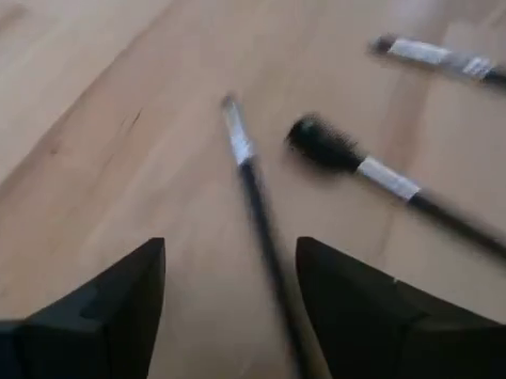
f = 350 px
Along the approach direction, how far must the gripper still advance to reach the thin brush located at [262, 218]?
0.024 m

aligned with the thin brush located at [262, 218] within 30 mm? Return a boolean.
true

